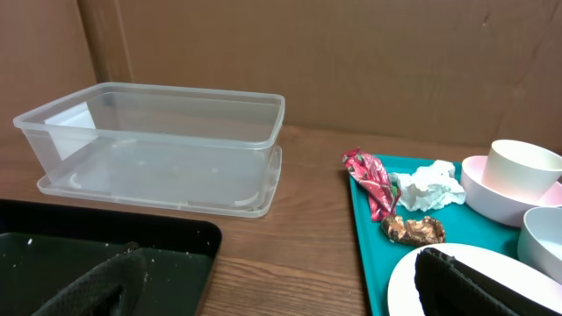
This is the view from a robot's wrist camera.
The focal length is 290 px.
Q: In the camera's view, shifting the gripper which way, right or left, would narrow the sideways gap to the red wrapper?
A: right
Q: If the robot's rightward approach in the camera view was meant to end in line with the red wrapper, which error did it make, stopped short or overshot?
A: stopped short
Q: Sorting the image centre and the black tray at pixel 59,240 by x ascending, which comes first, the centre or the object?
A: the object
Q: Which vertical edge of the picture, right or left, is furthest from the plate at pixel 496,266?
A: left
